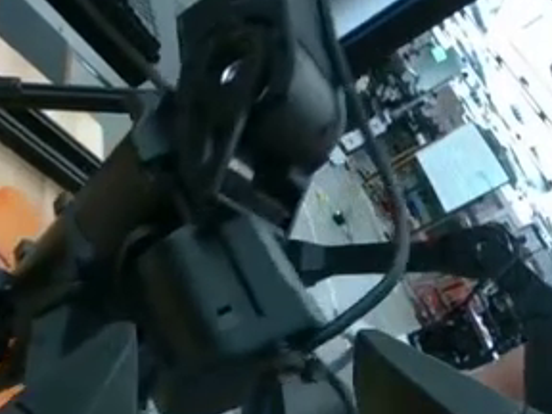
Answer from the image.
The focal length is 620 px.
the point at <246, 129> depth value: 26.0 centimetres
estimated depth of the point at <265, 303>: 23.8 centimetres
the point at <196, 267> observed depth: 24.2 centimetres
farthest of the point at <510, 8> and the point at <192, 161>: the point at <510, 8>
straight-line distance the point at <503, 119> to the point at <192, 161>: 494.6 centimetres
